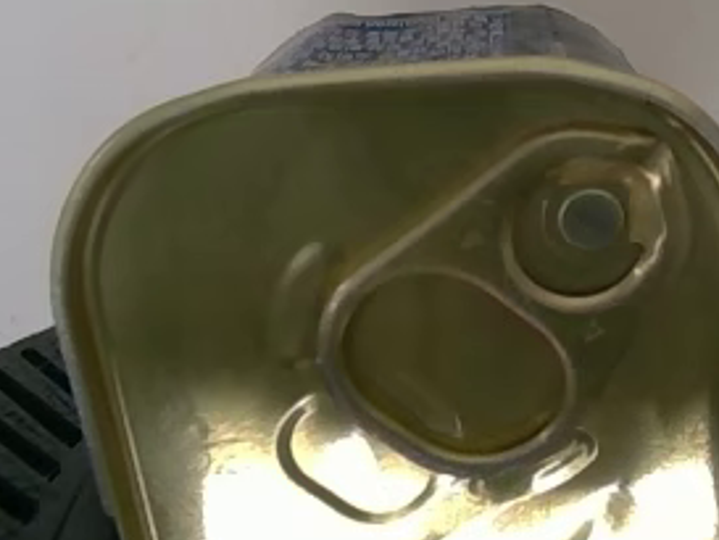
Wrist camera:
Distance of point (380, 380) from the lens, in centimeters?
8.2 centimeters.
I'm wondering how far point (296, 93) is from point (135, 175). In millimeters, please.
About 13 millimeters.
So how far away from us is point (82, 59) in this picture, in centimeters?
The depth is 21.2 centimeters.
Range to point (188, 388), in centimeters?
The depth is 8.4 centimeters.
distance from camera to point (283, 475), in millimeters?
85 millimeters.
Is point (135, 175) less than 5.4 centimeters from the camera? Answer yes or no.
No.
